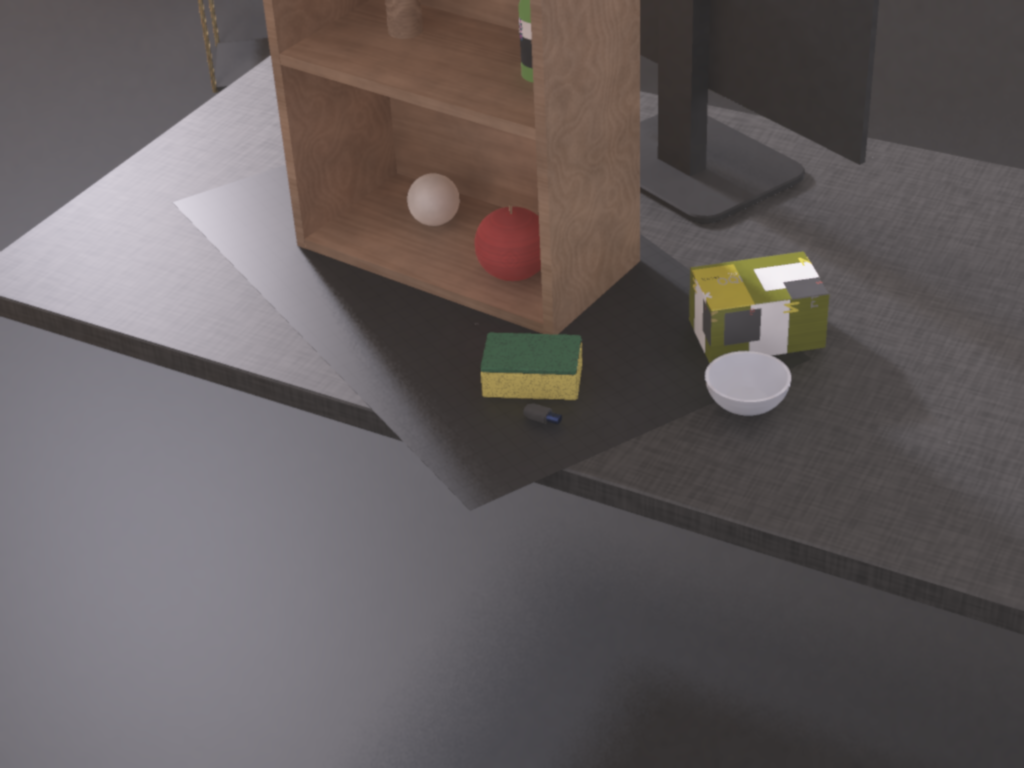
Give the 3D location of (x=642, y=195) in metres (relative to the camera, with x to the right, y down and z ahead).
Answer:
(0.147, -0.213, 1.985)

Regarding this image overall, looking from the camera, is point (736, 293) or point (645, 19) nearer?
point (736, 293)

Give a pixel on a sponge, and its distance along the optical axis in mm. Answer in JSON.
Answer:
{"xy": [531, 366], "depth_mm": 1671}

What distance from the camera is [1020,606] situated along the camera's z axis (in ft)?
4.712

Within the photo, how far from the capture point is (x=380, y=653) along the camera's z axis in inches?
90.52

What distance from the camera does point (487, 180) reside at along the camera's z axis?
1946mm

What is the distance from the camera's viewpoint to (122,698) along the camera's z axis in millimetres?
2255

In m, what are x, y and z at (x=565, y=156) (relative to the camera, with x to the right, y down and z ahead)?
(0.051, -0.217, 1.674)

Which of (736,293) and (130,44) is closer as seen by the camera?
(736,293)

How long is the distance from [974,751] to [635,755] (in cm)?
40.9

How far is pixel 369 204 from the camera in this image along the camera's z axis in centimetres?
197.2

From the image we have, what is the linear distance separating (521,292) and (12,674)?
37.31 inches

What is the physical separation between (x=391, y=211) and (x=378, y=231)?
0.043 meters

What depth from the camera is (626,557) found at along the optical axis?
7.958ft

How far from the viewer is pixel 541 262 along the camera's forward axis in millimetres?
1723

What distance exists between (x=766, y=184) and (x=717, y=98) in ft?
5.107

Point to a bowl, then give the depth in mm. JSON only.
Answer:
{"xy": [747, 382], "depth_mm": 1684}

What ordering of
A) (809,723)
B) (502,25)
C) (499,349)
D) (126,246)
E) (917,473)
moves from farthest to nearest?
(809,723), (126,246), (502,25), (499,349), (917,473)

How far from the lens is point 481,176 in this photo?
194.8 centimetres
